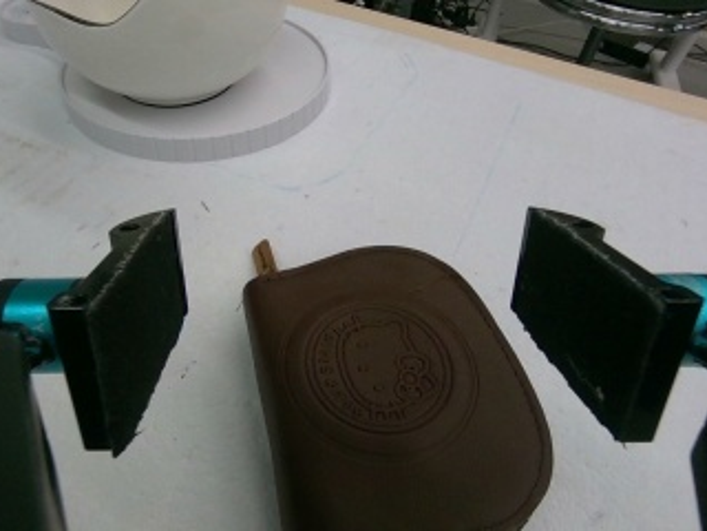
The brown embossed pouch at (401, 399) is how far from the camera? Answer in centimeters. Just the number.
14.6
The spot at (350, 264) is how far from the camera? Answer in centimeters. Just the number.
18.0
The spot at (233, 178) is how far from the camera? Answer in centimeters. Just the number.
24.7
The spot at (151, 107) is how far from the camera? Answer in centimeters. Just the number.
25.7
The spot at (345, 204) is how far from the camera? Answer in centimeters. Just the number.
24.2
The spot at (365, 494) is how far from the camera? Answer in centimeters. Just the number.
12.7
